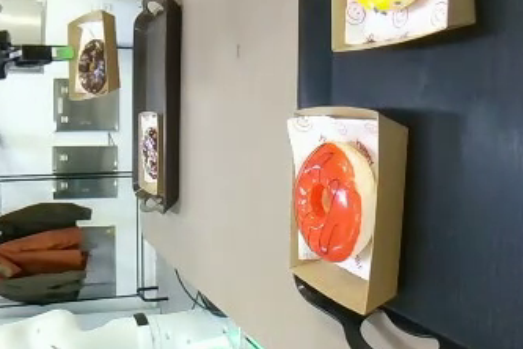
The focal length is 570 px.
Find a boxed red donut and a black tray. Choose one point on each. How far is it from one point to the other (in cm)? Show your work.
Boxed red donut: at (347, 150), depth ≈ 41.6 cm
Black tray: at (167, 40), depth ≈ 92.5 cm
Gap in the image plane ≈ 30.0 cm
Depth gap = 92.5 - 41.6 = 50.9 cm
Distance = sqrt(gap in the image plane^2 + depth gap^2) = sqrt(30.0^2 + 50.9^2) = 59.1 cm
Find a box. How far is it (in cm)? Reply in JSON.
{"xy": [358, 294], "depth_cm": 41.5}
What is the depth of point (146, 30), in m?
1.142
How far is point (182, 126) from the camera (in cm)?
93.4
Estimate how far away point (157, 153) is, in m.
0.989
